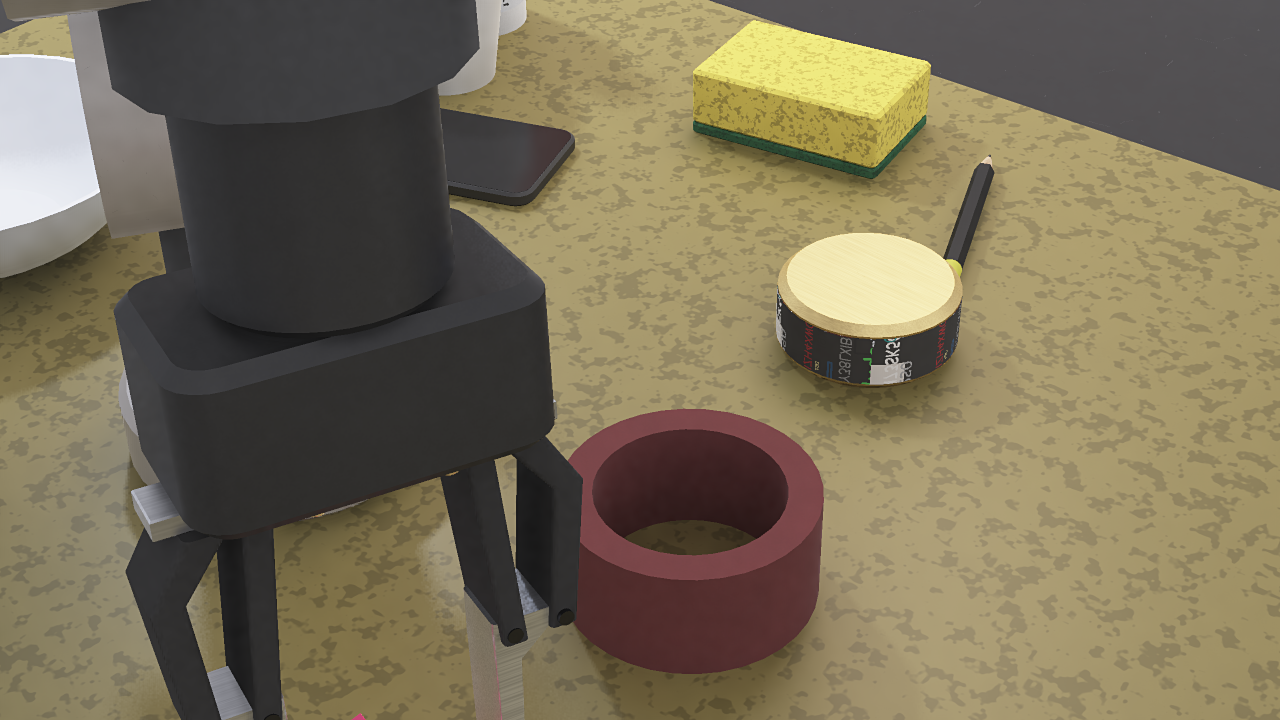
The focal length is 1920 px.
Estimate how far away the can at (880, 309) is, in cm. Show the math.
Physical span ≈ 8.3 cm
Endpoints: (777, 306), (960, 313)
Span in the image = √((960 − 777)² + (313 − 306)²) = 183 px
Distance = focal length × physical span ÷ span in the image = 1920 × 8.3 ÷ 183 = 87.1 cm
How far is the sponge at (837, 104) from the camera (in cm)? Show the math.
Physical span ≈ 13.0 cm
Endpoints: (693, 71), (923, 125)
Span in the image = √((923 − 693)² + (125 − 71)²) = 236 px
Distance = focal length × physical span ÷ span in the image = 1920 × 13.0 ÷ 236 = 105.8 cm
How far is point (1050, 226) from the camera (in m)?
0.982
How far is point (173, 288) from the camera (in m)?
0.451
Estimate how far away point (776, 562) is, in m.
0.708
